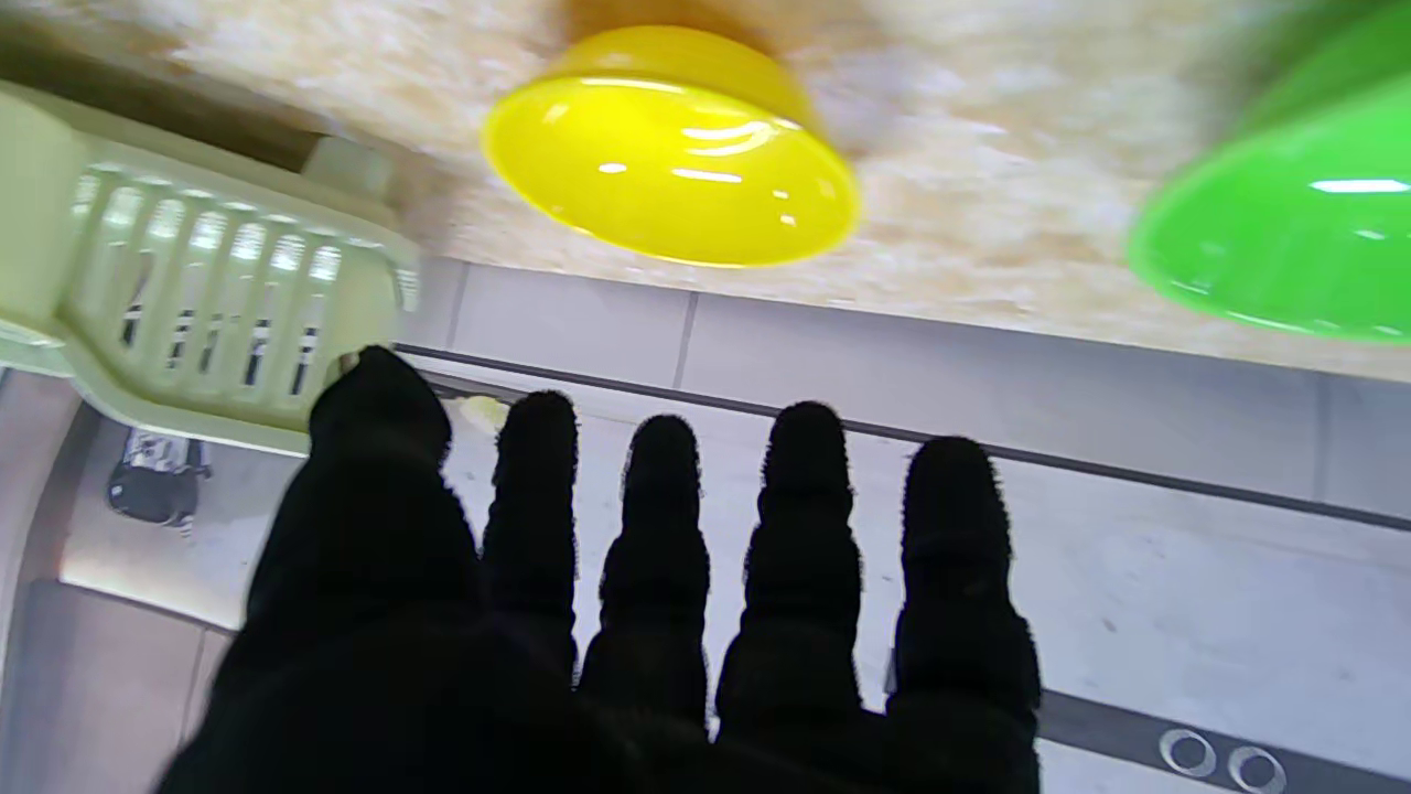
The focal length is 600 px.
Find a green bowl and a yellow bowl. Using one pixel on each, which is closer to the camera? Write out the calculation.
Green bowl: at (1271, 238), depth ≈ 18.5 cm
Yellow bowl: at (658, 145), depth ≈ 25.7 cm
Depths: 18.5 < 25.7
Closer: green bowl
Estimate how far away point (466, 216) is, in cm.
45.3
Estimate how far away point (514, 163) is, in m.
0.245
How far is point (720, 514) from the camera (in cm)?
52.0
